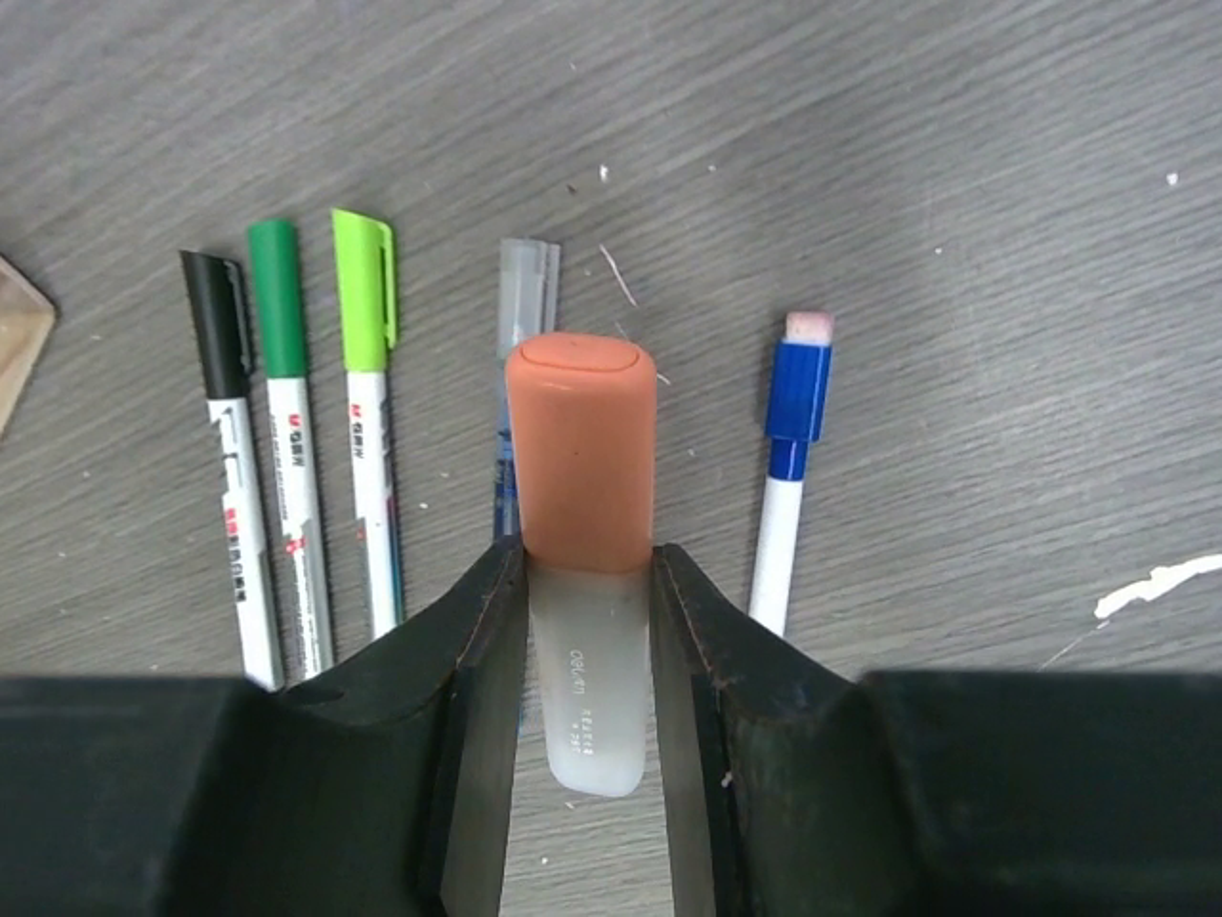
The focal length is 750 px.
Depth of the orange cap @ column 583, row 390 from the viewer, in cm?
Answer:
I'd say 11 centimetres.
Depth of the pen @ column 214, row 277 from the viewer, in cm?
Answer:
I'd say 20 centimetres.
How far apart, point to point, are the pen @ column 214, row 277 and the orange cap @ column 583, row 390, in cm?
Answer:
The distance is about 15 centimetres.
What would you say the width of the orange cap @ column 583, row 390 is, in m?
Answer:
0.02 metres or so.
